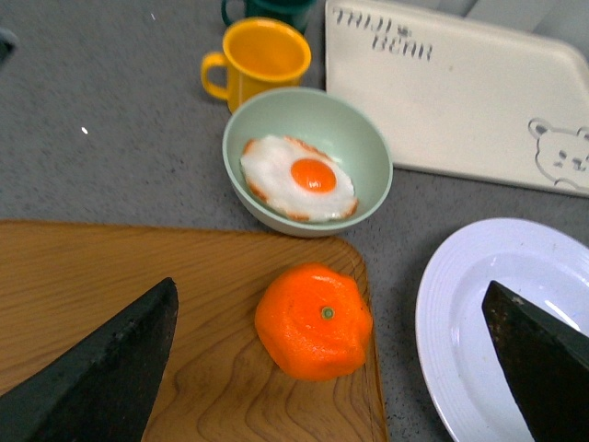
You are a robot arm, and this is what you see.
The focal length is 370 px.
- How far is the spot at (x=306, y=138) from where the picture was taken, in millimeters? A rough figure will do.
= 332
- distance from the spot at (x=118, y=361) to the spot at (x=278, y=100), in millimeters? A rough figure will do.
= 269
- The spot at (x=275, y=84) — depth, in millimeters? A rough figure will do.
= 301
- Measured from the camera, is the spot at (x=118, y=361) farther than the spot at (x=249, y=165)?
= No.
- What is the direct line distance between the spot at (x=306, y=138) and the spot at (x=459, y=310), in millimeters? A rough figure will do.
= 194
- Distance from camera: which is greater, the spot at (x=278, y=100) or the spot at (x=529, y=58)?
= spot at (x=529, y=58)
